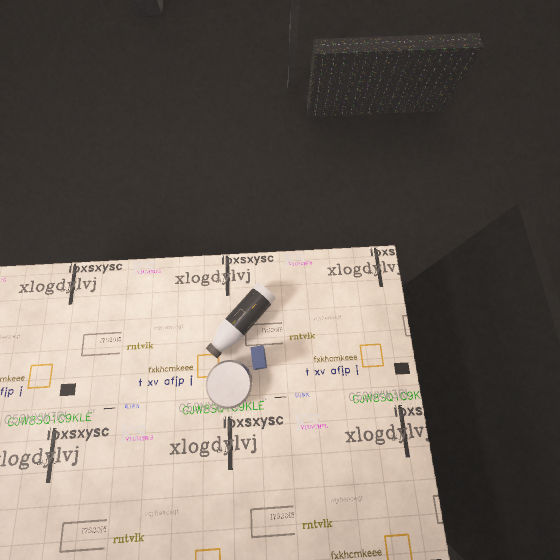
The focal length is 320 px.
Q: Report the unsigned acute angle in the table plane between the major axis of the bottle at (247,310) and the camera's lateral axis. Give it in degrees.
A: 50 deg
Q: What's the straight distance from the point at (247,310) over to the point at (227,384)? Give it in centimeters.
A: 13.8 cm
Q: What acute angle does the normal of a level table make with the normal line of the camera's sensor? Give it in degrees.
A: 17 deg
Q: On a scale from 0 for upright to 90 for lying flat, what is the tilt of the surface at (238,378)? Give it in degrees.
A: 90 deg
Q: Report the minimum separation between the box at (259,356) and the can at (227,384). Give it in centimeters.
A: 1.0 cm
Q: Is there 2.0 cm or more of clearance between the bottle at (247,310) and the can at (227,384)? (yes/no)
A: No
